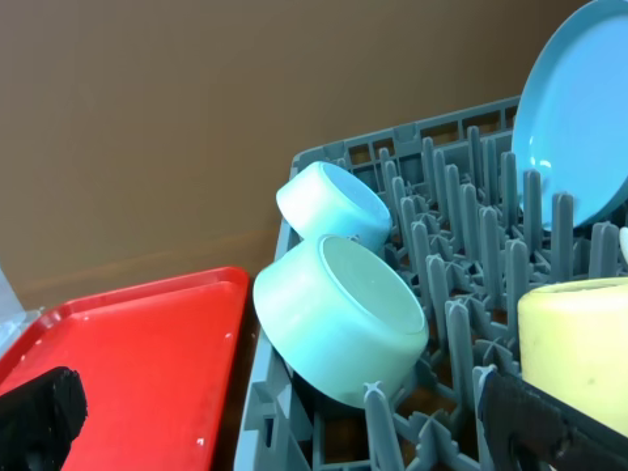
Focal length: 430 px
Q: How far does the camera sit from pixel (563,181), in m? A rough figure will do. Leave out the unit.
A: 0.40
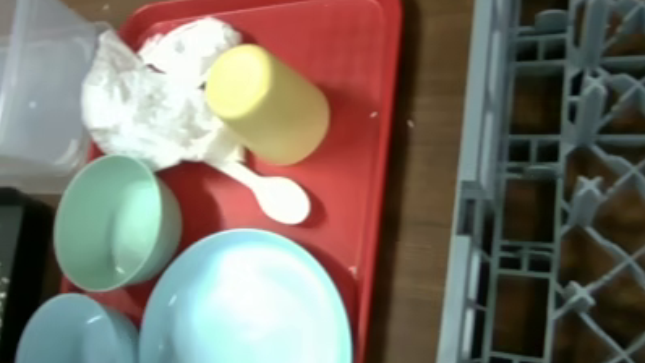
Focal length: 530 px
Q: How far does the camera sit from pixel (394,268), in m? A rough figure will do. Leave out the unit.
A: 0.38
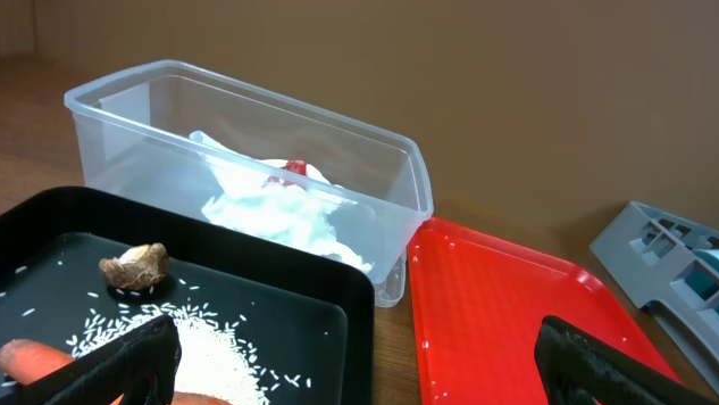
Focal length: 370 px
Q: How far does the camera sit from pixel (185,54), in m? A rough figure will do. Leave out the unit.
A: 0.56
